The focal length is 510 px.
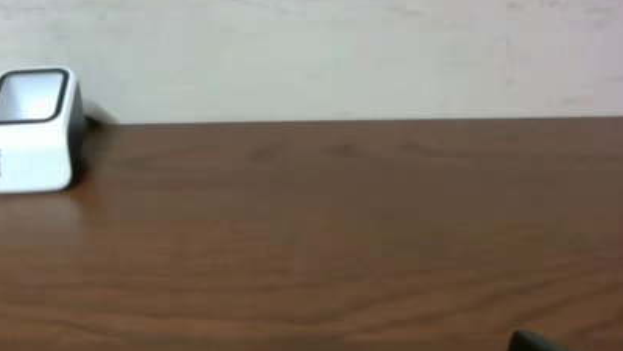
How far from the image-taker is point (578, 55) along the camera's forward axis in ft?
2.01

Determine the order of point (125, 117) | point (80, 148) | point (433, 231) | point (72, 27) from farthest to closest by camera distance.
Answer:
1. point (125, 117)
2. point (72, 27)
3. point (80, 148)
4. point (433, 231)

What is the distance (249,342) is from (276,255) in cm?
9.1

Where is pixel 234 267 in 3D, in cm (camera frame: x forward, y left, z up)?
(37.2, 5.8, -6.9)

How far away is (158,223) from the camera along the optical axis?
0.41m

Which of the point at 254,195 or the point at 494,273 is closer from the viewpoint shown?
the point at 494,273

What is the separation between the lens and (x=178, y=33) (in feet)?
1.79

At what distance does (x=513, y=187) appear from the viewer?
498mm

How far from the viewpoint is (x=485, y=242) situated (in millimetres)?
418

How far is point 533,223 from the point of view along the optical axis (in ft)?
1.47

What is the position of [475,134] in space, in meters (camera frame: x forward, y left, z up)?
(0.598, -0.180, 0.044)

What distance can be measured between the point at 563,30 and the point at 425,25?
150 millimetres

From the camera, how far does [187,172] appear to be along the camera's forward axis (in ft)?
1.62

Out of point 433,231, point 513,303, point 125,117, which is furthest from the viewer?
point 125,117

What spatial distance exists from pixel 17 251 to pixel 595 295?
0.43 metres

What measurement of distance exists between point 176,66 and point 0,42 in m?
0.20

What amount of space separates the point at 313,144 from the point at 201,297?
26.3cm

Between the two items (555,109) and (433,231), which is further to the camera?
(555,109)

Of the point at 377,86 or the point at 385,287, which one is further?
the point at 377,86

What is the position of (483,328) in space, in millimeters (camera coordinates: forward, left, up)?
(336, -108, -98)

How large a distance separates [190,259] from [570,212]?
32.6cm

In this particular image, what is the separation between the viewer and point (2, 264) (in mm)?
355

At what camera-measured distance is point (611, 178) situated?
52.3 centimetres
